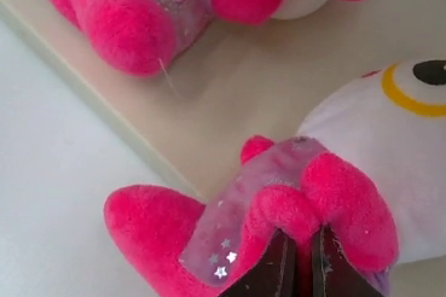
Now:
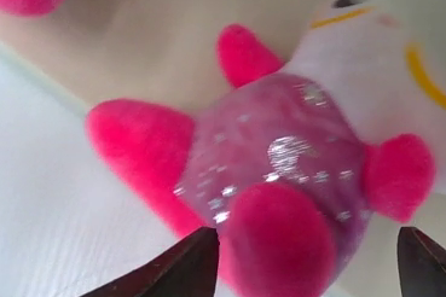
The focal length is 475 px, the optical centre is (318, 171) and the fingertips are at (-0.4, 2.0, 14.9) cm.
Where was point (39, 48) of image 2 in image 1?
[141, 110]
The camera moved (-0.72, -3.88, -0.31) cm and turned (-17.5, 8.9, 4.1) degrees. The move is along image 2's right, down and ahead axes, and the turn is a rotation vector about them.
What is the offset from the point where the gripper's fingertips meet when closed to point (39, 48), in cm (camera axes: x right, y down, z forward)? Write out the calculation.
In image 1: (141, 110)
Lens distortion: small
With the camera's turn undone = (141, 110) rotated by (17.5, -8.9, -4.1) degrees = (18, -42)
Parallax in y = -42 - 48 = -90 px
Pixels from centre = -42 - 171 = -213 px
Depth = (focal length × move down - pixels from centre × move ahead) / parallax = (475 × (-3.88) - (-213) × (-0.31)) / (-90) = (-1843 - 66.03) / (-90) = -1909.03 / (-90) = 21.2 cm
Right of the camera ≈ -12.6 cm
Down from the camera ≈ -5.6 cm
From the fingertips = (right, down, depth) - fingertips = (-12.6, -5.6, 21.2) - (-0.4, 2.0, 14.9) = (-12.2, -7.6, 6.3) cm
Would the fingertips close on that exact spot? no
